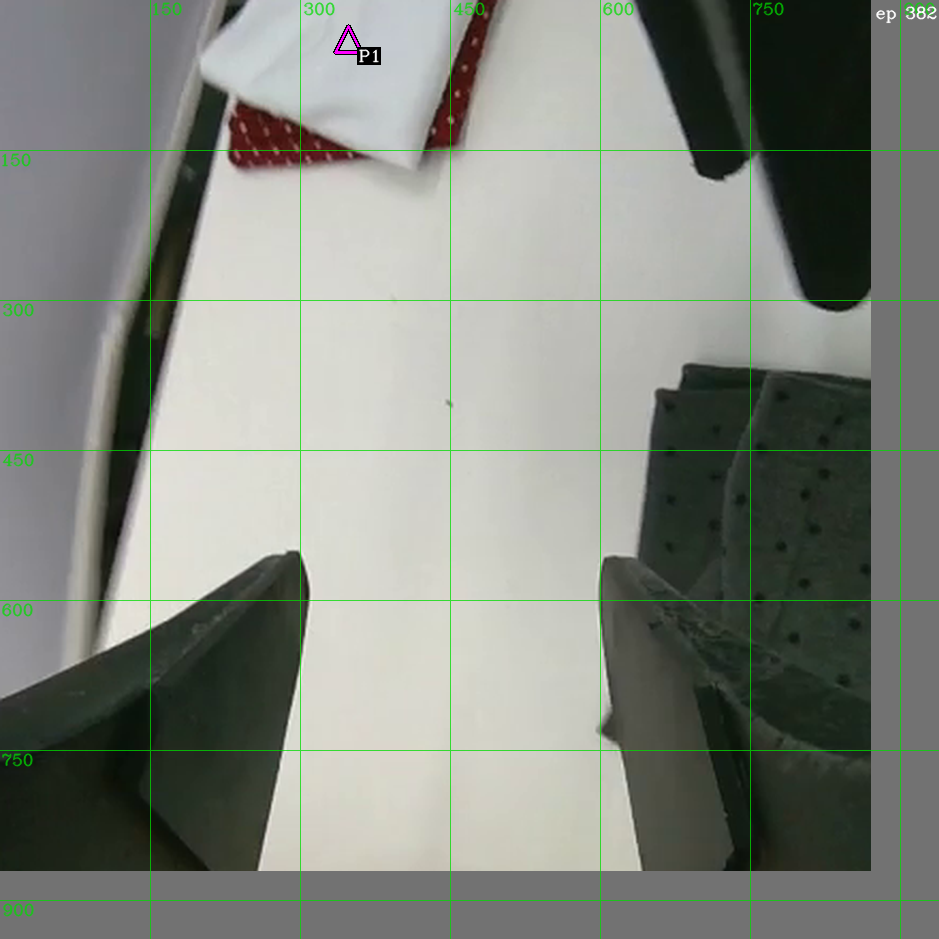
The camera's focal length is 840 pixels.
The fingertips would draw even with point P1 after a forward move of 43.1 cm.
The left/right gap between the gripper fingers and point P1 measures 7.1 cm to the left.
